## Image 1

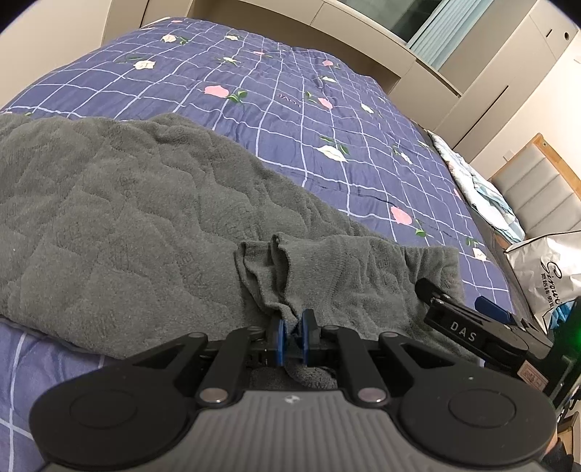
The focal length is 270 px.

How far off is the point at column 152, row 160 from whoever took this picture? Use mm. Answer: About 199 millimetres from the camera.
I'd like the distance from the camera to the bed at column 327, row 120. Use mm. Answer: It's about 512 millimetres away.
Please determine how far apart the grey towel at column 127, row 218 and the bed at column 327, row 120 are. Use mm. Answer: It's about 465 millimetres.
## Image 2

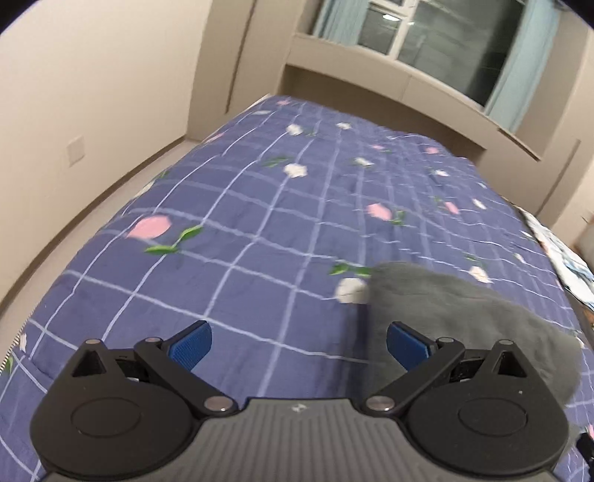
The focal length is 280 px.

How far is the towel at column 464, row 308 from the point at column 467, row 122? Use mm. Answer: 1669 millimetres or so.
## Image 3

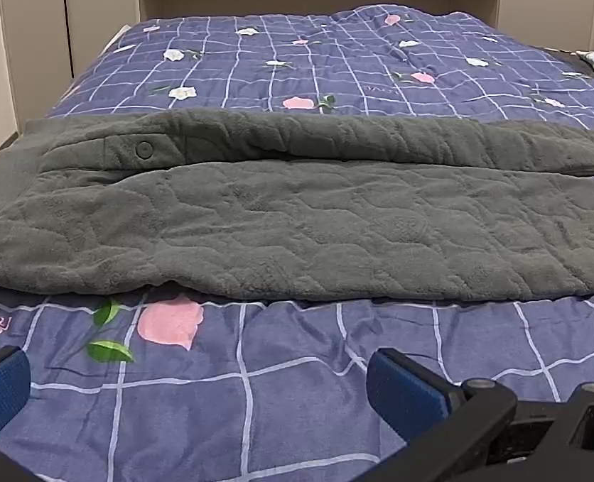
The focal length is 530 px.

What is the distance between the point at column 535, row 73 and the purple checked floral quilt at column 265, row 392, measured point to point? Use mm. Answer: Straight line: 916 millimetres.
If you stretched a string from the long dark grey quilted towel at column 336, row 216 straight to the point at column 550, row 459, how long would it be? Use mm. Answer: About 347 millimetres, straight-line.
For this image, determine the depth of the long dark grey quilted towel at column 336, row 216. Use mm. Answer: 413 millimetres from the camera.
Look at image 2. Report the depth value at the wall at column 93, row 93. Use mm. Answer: Looks like 687 millimetres.
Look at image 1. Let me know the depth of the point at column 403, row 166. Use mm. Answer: 521 millimetres from the camera.
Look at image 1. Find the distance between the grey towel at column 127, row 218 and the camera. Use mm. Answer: 171 millimetres.
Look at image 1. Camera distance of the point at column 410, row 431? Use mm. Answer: Roughly 44 millimetres from the viewpoint.
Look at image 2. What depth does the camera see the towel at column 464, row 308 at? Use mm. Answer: 210 millimetres from the camera.
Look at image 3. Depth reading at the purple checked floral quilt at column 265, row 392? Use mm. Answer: 256 millimetres from the camera.
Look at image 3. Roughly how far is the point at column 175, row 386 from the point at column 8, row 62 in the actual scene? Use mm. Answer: My estimate is 1956 millimetres.
